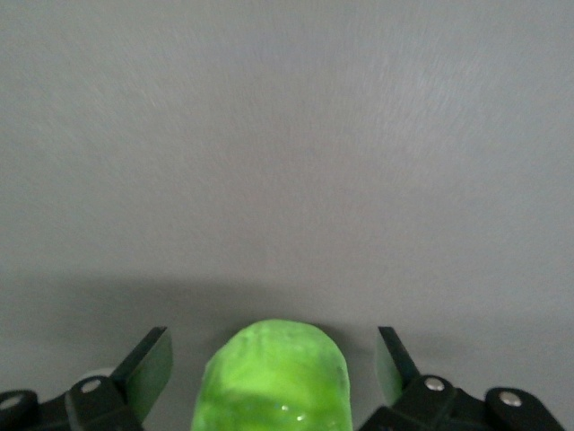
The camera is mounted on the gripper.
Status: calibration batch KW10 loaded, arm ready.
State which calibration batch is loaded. The loaded calibration batch is KW10.
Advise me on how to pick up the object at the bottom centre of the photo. Close the gripper gently on both sides of it, so it isn't squashed or knocked away.
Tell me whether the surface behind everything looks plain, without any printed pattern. Yes, the surface is plain and has no printed pattern.
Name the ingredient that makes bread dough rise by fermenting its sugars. Yeast
Estimate the distance between the camera and the point near (273, 378). 130 mm
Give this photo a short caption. Bright green object between gripper fingers
Estimate the camera's range to the spot at (67, 377). 190 mm
